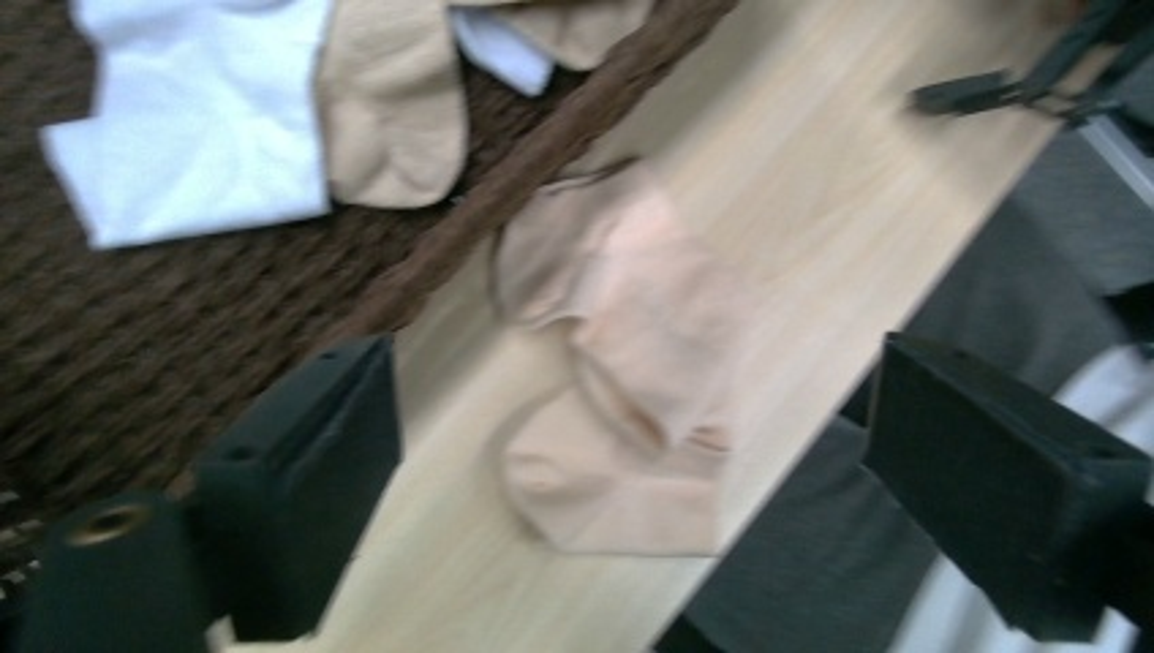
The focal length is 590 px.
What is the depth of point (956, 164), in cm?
30.9
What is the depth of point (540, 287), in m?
0.26
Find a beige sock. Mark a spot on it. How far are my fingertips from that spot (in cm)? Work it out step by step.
Where the fingertips would meet: at (627, 366), depth: about 11.4 cm
Beige sock: at (390, 91), depth: about 23.0 cm
Forward = object depth - fingertip depth = 23.0 - 11.4 = 11.6 cm
Right of the fingertips: about -8.3 cm
Down from the fingertips: about -10.0 cm
Straight-line distance = sqrt(forward^2 + right^2 + down^2) = sqrt(11.6^2 + (-8.3)^2 + (-10.0)^2) = 17.4 cm
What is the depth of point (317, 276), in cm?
23.8
